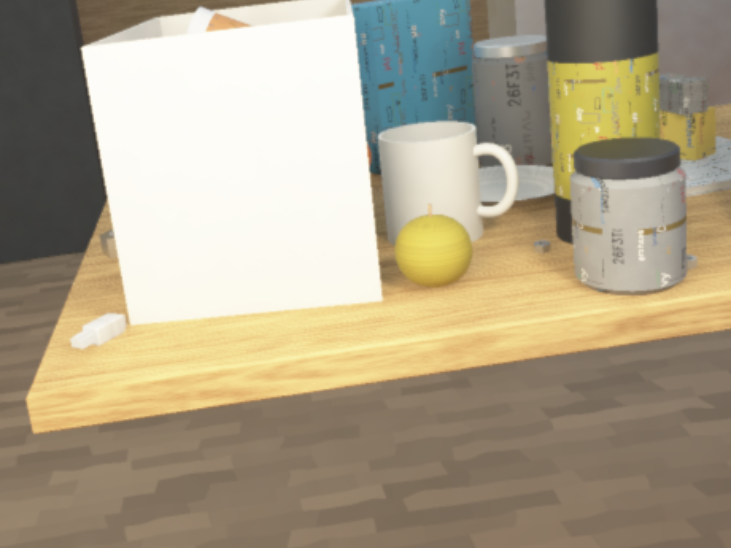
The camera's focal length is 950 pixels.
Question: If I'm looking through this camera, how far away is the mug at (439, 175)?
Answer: 831 mm

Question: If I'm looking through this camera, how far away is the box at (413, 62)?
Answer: 1117 mm

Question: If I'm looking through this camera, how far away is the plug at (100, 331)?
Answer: 713 mm

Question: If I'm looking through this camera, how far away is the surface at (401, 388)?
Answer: 2150 mm

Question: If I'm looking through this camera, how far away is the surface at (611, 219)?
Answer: 691 mm

